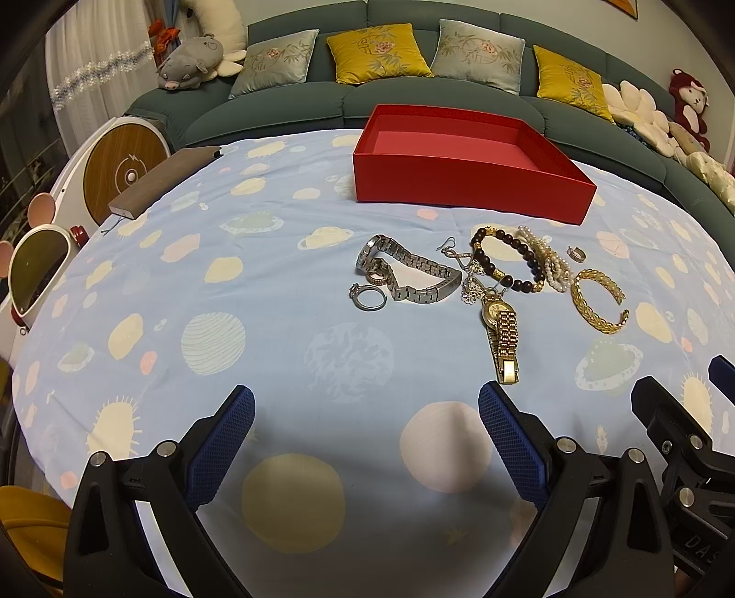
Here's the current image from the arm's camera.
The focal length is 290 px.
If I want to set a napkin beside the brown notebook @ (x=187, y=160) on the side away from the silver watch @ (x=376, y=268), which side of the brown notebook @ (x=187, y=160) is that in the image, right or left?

Left

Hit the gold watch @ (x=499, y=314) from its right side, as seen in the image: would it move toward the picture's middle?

Yes

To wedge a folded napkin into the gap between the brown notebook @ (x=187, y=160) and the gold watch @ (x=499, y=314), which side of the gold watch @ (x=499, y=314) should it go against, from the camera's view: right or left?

Left

